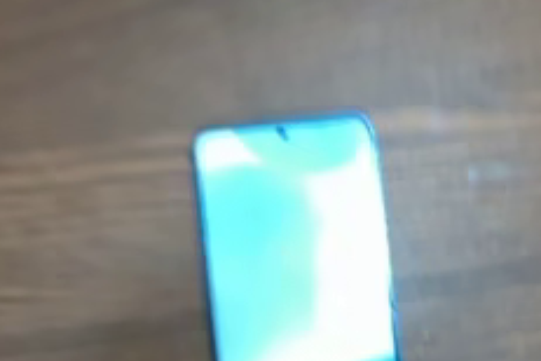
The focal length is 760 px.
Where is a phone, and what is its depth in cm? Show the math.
Pixel: (303, 308)
Edge pixels: (210, 324), (394, 305)
Size in pixels = √((394 - 210)² + (324 - 305)²) = 185 px
True size ≈ 7.5 cm
Distance from the camera = focal length · true size / size in pixels = 760 · 7.5 / 185 = 30.8 cm
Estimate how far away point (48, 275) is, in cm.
30.9
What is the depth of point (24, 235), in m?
0.31
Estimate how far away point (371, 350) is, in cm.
31.2
